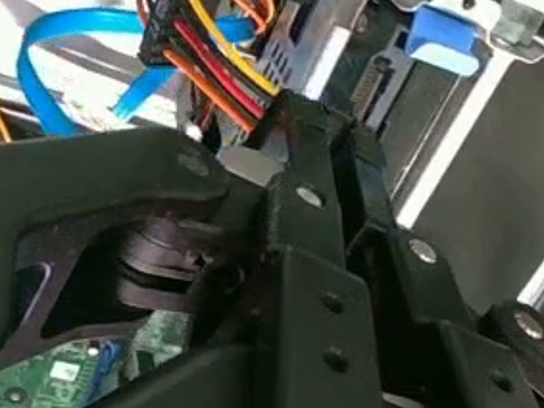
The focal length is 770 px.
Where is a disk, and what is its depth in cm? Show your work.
Location: (443, 33)
Edges: (437, 67), (454, 15)
Size in pixels = √((454 - 437)² + (67 - 15)²) = 55 px
True size ≈ 1.3 cm
Depth = focal length · true size / size in pixels = 770 · 1.3 / 55 = 18.2 cm
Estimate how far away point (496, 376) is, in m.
0.094
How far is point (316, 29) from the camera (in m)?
0.203
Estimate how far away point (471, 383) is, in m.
0.090
